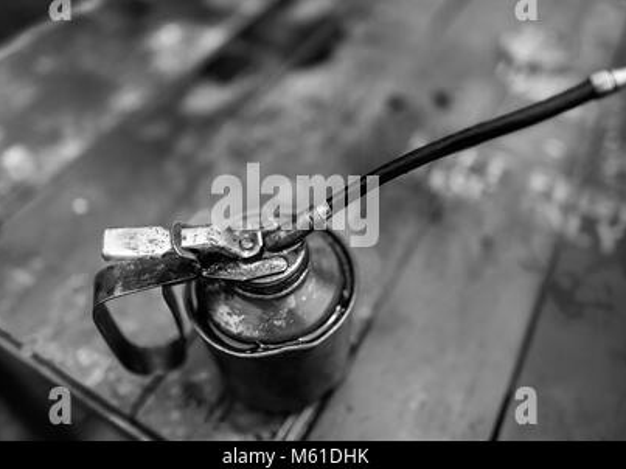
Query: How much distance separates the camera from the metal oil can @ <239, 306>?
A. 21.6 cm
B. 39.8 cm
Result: B.
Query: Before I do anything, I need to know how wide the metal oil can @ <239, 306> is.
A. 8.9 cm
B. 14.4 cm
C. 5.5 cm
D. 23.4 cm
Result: A.
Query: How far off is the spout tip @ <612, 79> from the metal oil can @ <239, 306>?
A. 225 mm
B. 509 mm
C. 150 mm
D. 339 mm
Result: A.
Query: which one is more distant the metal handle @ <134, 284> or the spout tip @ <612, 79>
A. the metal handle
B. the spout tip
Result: A.
